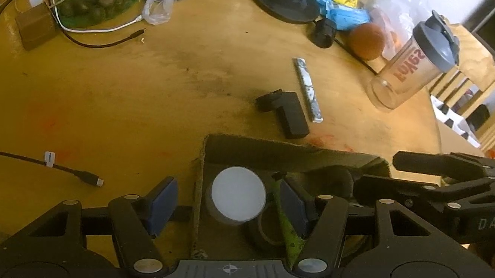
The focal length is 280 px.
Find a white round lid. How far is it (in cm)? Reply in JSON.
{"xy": [239, 195], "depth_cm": 25.1}
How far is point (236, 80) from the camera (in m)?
0.40
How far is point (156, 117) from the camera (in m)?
0.34
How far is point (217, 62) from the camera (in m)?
0.41
